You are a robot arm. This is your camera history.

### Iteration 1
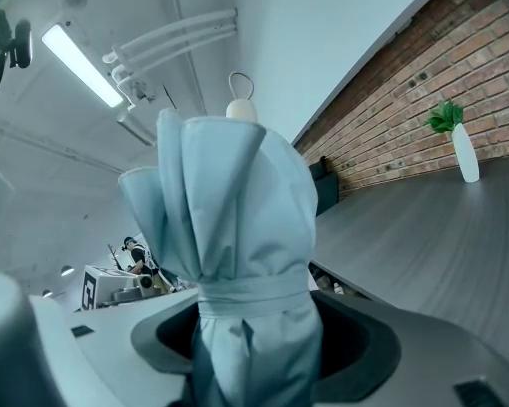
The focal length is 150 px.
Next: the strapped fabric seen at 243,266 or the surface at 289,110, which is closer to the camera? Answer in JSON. {"value": "strapped fabric seen at 243,266"}
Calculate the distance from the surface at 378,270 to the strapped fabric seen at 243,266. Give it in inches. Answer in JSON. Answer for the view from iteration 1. {"value_in": 15.3}

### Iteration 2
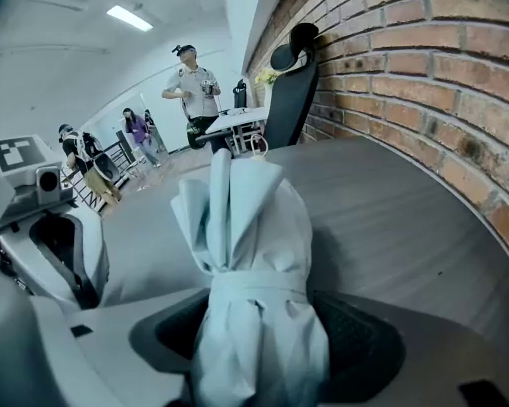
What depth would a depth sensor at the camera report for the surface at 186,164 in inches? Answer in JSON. {"value_in": 108.6}
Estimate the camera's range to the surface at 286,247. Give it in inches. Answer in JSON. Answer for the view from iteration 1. {"value_in": 3.1}
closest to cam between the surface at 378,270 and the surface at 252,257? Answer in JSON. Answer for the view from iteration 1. {"value": "surface at 252,257"}
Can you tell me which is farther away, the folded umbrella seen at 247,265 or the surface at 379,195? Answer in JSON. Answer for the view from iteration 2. {"value": "surface at 379,195"}
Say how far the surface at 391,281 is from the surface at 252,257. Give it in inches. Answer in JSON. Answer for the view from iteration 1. {"value_in": 13.9}
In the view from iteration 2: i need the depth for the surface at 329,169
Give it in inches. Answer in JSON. {"value_in": 10.9}
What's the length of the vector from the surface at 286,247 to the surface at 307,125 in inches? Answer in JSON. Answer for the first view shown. {"value_in": 56.5}
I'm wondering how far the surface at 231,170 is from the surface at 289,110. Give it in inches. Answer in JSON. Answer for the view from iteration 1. {"value_in": 60.1}
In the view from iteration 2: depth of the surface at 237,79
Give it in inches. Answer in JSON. {"value_in": 114.3}
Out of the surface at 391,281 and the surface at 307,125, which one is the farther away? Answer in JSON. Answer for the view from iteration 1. {"value": "surface at 307,125"}
